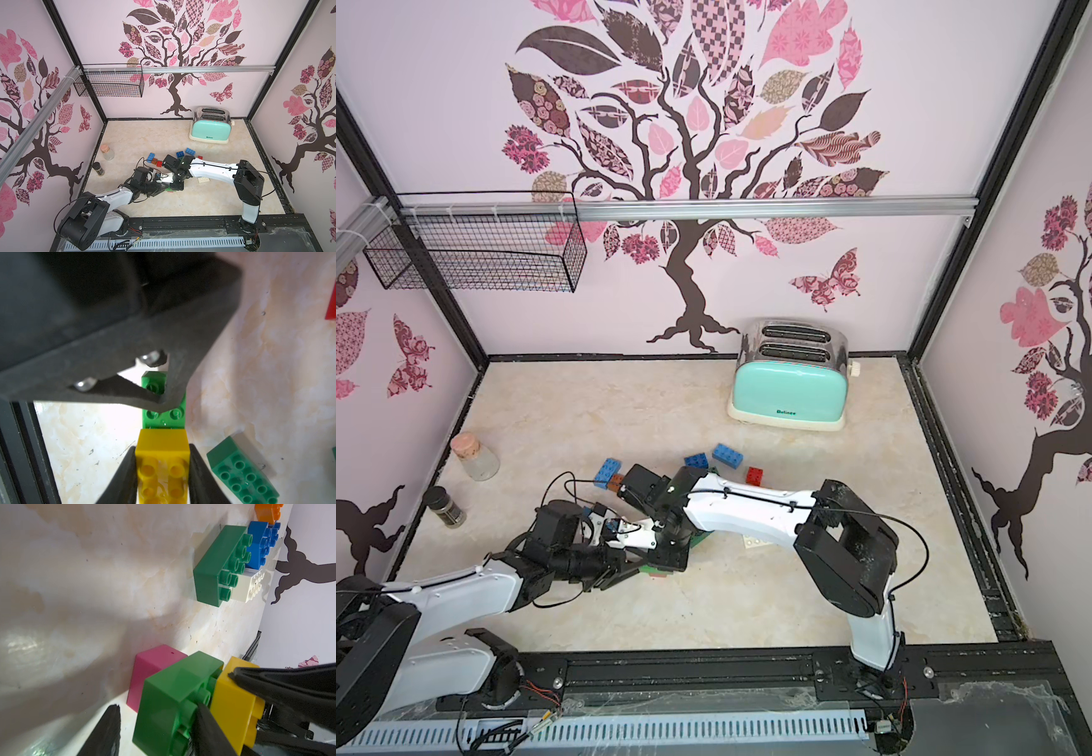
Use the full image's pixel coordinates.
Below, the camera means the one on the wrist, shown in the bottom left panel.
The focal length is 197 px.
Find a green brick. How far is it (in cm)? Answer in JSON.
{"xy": [162, 710], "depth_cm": 8.3}
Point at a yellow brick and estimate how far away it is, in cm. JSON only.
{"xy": [232, 710], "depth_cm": 9.7}
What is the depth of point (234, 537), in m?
0.158
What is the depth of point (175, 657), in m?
0.120
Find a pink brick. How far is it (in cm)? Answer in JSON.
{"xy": [151, 668], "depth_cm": 10.5}
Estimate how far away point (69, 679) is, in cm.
7.7
